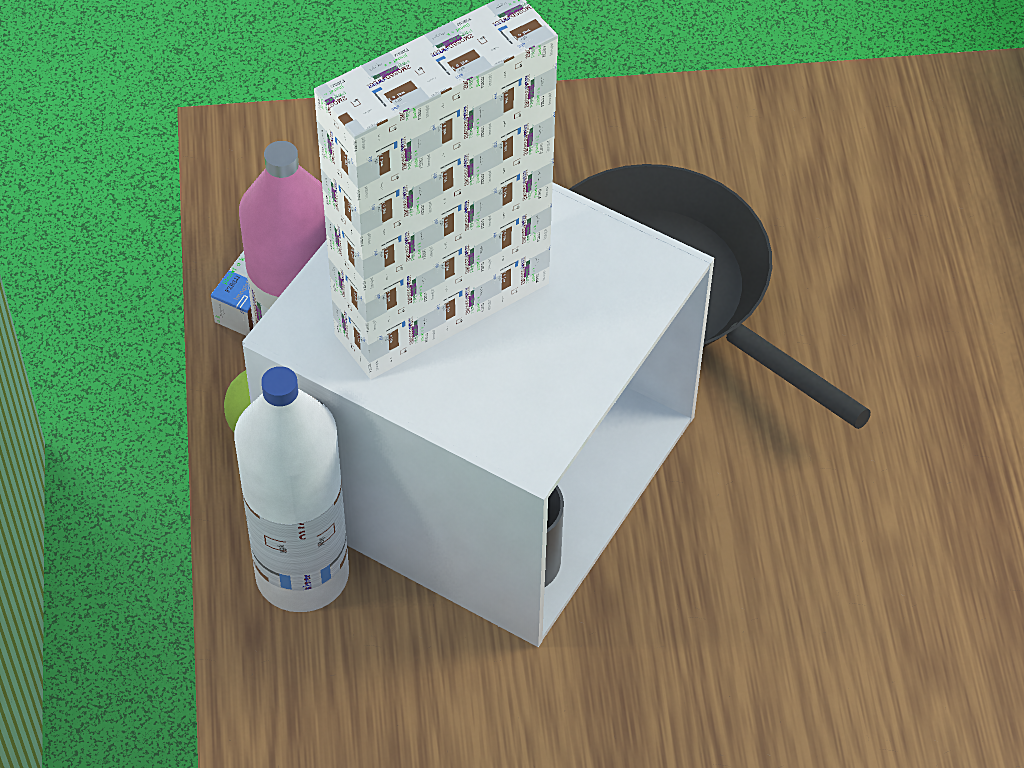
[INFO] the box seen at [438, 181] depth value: 1.94 m
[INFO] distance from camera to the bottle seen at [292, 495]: 2.09 m
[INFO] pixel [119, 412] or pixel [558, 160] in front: pixel [558, 160]
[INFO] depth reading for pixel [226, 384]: 2.40 m
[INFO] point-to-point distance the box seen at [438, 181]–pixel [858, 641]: 0.63 m
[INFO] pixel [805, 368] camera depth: 2.34 m
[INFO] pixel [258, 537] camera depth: 2.17 m
